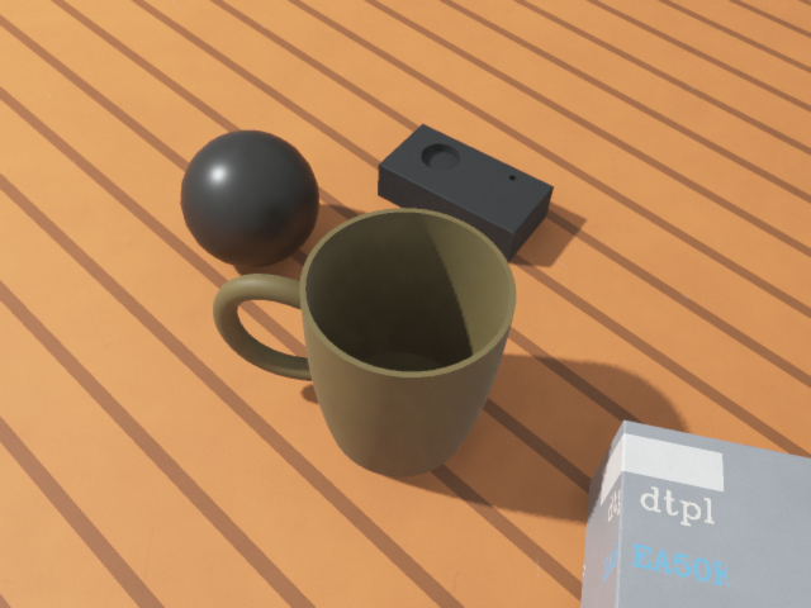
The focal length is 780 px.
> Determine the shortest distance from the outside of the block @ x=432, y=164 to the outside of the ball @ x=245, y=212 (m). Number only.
0.041
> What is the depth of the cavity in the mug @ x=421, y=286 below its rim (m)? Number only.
0.087
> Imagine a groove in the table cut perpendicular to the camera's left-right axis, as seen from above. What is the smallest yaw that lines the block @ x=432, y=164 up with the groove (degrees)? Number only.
59
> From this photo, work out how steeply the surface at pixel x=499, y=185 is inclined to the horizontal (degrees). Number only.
0
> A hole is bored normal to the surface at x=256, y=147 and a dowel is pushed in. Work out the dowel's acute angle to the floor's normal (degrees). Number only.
9
